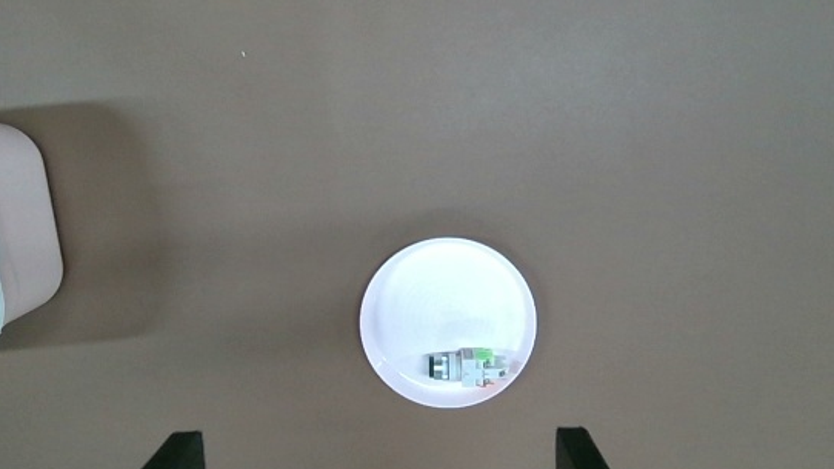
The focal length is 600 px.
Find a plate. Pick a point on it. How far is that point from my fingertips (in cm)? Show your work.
Where the fingertips would meet: at (381, 440), depth ≈ 16.4 cm
Plate: at (445, 294), depth ≈ 63.0 cm
Ahead = object depth − fingertip depth = 63.0 − 16.4 = 46.6 cm
Right of the fingertips ≈ 3.7 cm
Down from the fingertips ≈ 1.5 cm
Straight-line distance = √(ahead² + right² + down²) = √(46.6² + 3.7² + 1.5²) = 46.8 cm
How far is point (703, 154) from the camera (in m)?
0.61
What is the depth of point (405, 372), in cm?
63.8
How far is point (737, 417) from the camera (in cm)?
64.4
